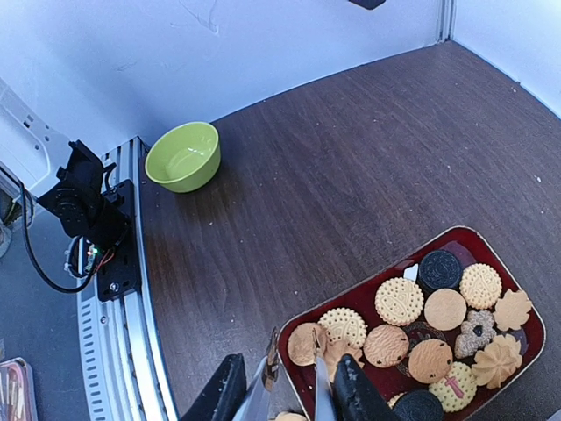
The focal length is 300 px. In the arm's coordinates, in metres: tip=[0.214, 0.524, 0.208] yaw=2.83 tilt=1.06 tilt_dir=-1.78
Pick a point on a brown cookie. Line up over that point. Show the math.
Brown cookie: at (387, 346)
Where the gripper would land: (325, 385)
Offset right in the image ≈ 0.059 m
Offset up in the image ≈ 0.031 m
Image right, in the arm's axes = (cos(yaw), sin(yaw)) = (cos(2.83), sin(2.83)) = (-0.952, 0.307)
Image up, in the arm's axes = (-sin(yaw), cos(yaw)) = (-0.307, -0.952)
Move = offset right × image right + offset up × image up = 0.059 × (-0.952, 0.307) + 0.031 × (-0.307, -0.952) = (-0.066, -0.011) m
New position = tip + move = (0.214, 0.524) + (-0.066, -0.011) = (0.148, 0.513) m
Length of the move = √((-0.066)² + (-0.011)²) = 0.067 m
Lined up before moving (within 0.02 m)? 0.067 ≥ 0.02, so no
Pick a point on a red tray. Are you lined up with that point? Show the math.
Red tray: at (462, 241)
Where the gripper would land: (325, 385)
Offset right in the image ≈ 0.159 m
Offset up in the image ≈ 0.125 m
Image right, in the arm's axes = (cos(yaw), sin(yaw)) = (cos(2.83), sin(2.83)) = (-0.952, 0.307)
Image up, in the arm's axes = (-sin(yaw), cos(yaw)) = (-0.307, -0.952)
Move = offset right × image right + offset up × image up = 0.159 × (-0.952, 0.307) + 0.125 × (-0.307, -0.952) = (-0.190, -0.070) m
New position = tip + move = (0.214, 0.524) + (-0.190, -0.070) = (0.024, 0.454) m
Length of the move = √((-0.190)² + (-0.070)²) = 0.202 m
Lined up (within 0.02 m)? 0.202 ≥ 0.02, so no
